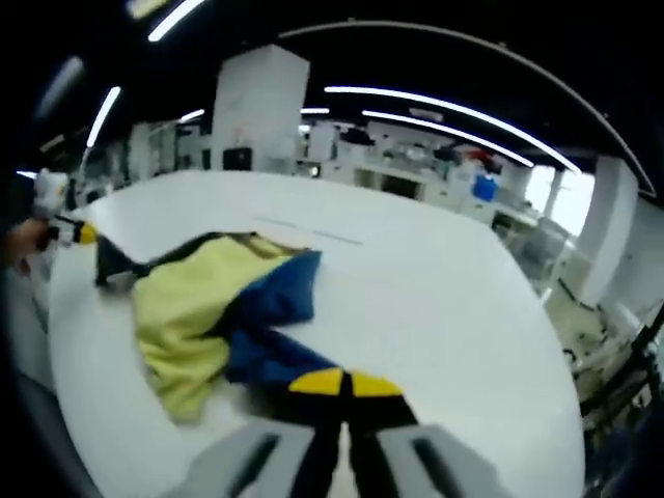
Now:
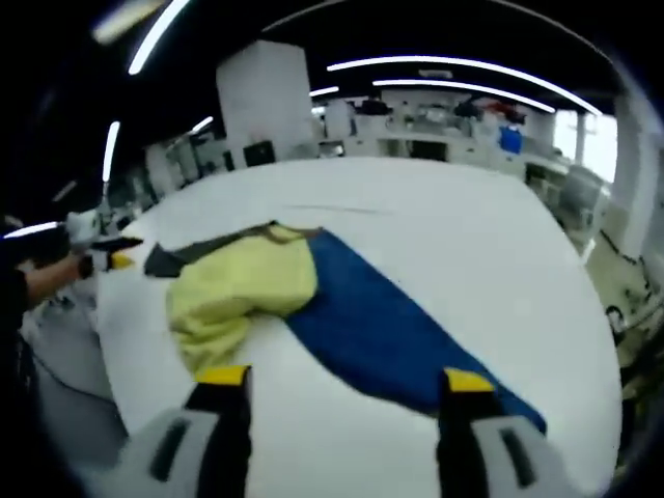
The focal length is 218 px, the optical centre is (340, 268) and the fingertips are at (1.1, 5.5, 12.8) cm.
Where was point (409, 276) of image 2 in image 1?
[375, 305]
